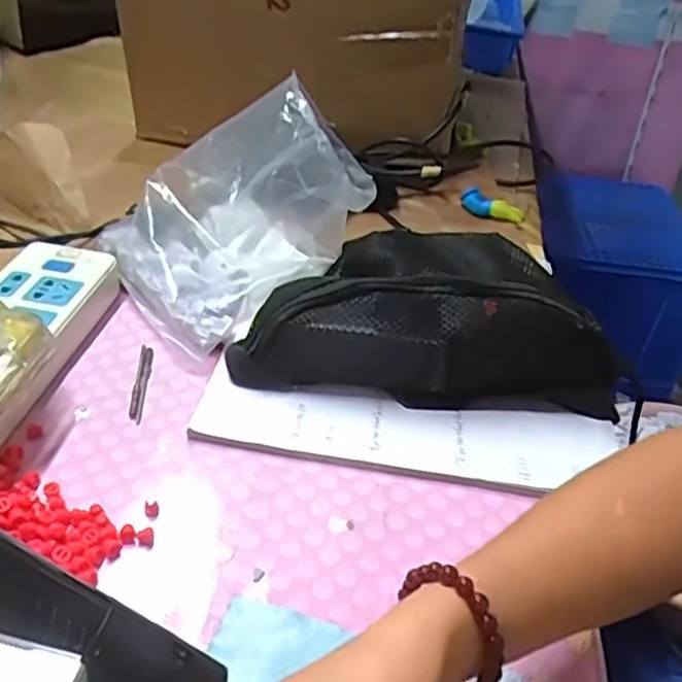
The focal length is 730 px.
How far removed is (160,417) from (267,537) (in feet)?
0.424

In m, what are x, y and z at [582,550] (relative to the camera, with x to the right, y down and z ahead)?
(0.104, 0.090, 0.311)

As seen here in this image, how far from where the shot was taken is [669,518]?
33.5 cm

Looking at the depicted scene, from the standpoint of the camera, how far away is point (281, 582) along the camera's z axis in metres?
0.404

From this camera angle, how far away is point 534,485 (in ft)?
1.540

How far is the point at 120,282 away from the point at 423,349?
28.3 cm

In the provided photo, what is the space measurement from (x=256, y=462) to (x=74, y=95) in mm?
972

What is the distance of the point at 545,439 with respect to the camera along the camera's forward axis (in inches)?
20.09

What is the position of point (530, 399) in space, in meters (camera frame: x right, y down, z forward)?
(0.137, 0.042, 0.526)

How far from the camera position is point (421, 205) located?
2.796 ft

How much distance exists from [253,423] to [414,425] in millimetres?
113

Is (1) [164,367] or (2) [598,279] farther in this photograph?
(2) [598,279]

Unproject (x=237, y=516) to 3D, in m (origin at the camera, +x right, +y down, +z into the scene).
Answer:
(-0.063, 0.107, 0.442)

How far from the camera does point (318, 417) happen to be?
514mm

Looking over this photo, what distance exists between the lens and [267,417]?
512 mm

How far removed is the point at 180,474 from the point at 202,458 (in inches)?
0.75

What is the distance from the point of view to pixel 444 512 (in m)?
0.455

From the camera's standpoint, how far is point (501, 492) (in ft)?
1.535

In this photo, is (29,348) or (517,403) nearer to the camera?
(29,348)

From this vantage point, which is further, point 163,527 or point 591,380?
point 591,380

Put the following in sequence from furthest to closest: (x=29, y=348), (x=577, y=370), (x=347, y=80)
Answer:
(x=347, y=80)
(x=577, y=370)
(x=29, y=348)

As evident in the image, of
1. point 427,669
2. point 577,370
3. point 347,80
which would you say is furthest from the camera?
point 347,80

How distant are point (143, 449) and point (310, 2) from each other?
75.1 centimetres
